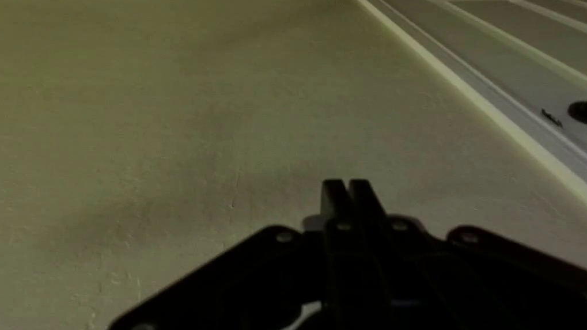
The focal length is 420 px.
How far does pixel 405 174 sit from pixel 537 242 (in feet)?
0.42

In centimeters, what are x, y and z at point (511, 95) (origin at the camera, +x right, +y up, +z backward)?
(29.5, 9.4, -59.1)

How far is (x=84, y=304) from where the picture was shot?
0.28m

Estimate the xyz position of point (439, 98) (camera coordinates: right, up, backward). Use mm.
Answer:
(202, 92, -599)

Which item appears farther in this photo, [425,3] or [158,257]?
[425,3]

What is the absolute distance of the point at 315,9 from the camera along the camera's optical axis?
995 mm

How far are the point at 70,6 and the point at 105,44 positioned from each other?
31.1 cm

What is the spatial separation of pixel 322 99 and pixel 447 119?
162mm

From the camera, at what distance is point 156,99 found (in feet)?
1.84

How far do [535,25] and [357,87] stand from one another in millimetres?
552

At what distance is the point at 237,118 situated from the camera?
20.73 inches

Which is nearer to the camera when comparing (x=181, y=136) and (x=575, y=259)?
(x=575, y=259)

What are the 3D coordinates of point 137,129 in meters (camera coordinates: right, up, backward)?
(-0.186, 0.042, -0.495)

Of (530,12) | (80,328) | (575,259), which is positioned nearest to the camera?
(80,328)

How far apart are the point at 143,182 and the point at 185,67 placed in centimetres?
30.8

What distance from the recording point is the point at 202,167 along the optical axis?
1.421 ft

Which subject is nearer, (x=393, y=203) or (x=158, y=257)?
(x=158, y=257)

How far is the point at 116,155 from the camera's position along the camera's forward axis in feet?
1.46

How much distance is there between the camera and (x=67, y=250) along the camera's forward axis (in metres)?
0.33

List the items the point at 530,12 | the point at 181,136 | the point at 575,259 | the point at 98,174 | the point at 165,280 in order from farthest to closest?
the point at 530,12, the point at 181,136, the point at 98,174, the point at 575,259, the point at 165,280

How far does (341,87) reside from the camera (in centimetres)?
61.7

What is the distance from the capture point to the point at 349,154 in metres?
0.46

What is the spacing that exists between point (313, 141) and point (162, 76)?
0.28 metres
